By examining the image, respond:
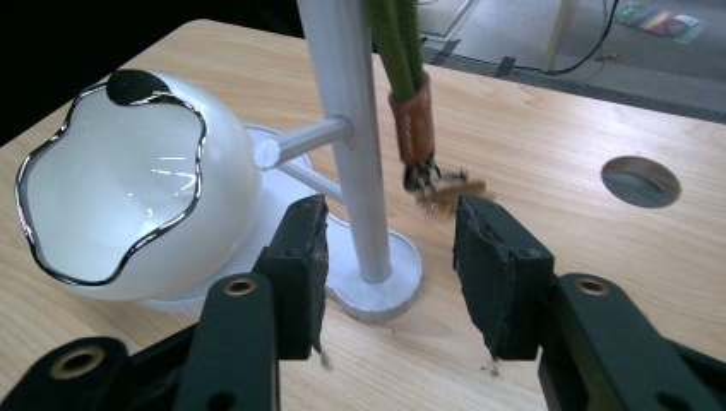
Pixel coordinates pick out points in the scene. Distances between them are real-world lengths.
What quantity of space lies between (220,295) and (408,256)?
0.177m

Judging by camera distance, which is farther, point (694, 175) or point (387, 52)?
point (694, 175)

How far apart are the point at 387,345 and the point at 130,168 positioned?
0.687 feet

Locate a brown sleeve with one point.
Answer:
[411, 125]

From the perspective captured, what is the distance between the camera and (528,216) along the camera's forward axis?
259 mm

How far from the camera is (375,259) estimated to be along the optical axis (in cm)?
20.7

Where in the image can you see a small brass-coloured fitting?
(446, 190)

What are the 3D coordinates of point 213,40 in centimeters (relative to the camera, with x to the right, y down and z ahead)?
(-18.7, -20.7, 46.6)

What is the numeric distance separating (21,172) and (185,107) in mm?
110

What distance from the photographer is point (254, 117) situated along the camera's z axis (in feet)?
1.182

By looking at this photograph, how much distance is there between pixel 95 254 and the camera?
0.759ft

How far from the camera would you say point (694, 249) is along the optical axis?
0.231 m

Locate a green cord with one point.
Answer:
[394,41]

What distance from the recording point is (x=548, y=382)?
0.067 metres

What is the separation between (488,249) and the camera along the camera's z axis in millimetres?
78

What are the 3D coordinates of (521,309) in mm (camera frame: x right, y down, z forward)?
(31, 20, 73)

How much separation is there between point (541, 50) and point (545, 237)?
1550 millimetres

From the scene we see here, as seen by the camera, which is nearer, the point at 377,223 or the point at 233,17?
the point at 377,223

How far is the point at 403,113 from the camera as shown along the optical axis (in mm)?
141

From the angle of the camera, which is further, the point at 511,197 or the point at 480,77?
the point at 480,77
